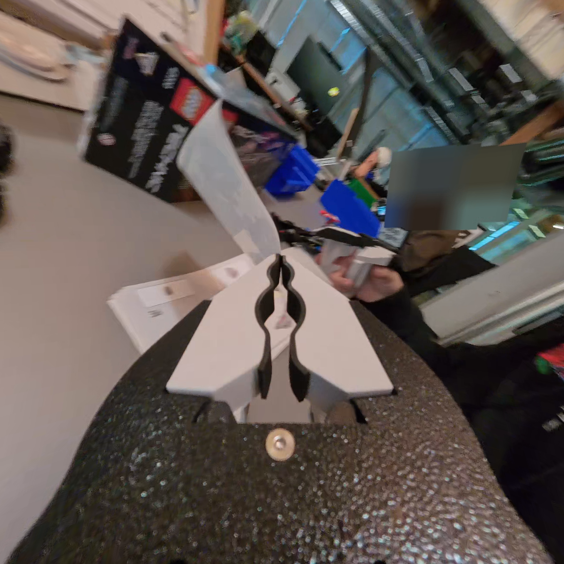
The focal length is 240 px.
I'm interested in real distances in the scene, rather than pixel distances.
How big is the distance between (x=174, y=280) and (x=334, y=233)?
210 mm

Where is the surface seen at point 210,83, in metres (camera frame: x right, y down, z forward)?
(-0.073, -0.202, 0.241)

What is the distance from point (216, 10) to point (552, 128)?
15.448 feet

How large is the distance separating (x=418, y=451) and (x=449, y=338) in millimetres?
4537

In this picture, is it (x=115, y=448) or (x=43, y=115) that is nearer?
(x=115, y=448)

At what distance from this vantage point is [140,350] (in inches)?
7.22

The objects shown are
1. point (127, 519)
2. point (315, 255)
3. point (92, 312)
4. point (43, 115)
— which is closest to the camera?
point (127, 519)

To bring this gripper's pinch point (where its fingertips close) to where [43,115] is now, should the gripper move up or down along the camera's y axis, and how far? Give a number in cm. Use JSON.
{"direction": "up", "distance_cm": 16.8}

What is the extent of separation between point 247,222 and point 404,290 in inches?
14.96

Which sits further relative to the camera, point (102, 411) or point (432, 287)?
point (432, 287)

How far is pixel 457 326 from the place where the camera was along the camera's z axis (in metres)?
3.800

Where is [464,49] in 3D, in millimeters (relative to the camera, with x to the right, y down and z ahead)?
(3105, -3960, 4030)

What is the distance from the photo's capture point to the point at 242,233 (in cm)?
14.1

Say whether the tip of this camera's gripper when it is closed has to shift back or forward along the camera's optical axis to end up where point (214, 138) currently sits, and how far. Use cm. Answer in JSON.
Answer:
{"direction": "back", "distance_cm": 3.3}

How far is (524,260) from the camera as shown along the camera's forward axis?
3.285 meters

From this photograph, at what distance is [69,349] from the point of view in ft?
0.510

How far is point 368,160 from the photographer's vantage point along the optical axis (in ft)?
8.531

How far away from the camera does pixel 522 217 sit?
4450 mm

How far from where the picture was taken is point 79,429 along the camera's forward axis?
0.449ft

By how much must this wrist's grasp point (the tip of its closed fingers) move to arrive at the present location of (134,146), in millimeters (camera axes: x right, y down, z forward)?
(-160, -132, 104)

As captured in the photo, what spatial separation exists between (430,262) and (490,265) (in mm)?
296

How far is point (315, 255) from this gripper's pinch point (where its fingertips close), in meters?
0.402

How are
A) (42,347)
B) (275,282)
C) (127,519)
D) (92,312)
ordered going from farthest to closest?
(92,312), (42,347), (275,282), (127,519)

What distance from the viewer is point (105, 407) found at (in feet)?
0.198

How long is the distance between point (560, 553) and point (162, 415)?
0.381 metres

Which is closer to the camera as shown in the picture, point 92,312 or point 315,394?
point 315,394

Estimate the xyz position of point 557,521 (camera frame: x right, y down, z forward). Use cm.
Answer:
(26.3, 22.8, 22.6)
